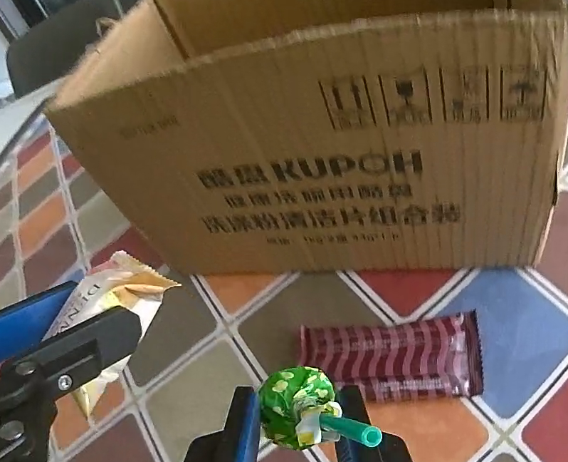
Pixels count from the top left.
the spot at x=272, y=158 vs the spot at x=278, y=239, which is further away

Given the spot at x=272, y=158 and the spot at x=278, y=239, the farther one from the lens is the spot at x=278, y=239.

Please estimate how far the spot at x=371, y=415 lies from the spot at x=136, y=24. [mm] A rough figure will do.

The spot at x=371, y=415 and the spot at x=136, y=24 are 272 millimetres apart.

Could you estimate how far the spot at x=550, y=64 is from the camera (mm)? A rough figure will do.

Looking through the camera, the spot at x=550, y=64 is about 119 millimetres away.

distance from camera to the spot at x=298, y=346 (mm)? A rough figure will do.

Looking through the camera, the spot at x=298, y=346 is about 232 millimetres away.

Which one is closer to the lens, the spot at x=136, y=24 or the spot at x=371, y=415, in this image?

Depth-wise, of the spot at x=136, y=24 and the spot at x=371, y=415, the nearer is the spot at x=371, y=415.

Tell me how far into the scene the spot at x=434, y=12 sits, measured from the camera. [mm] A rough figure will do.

The camera is separated from the spot at x=434, y=12 by 244 millimetres.

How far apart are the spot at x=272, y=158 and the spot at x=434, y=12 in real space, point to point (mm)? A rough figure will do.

In the real scene, the spot at x=272, y=158 and the spot at x=434, y=12 are separated by 159 millimetres, point to point.

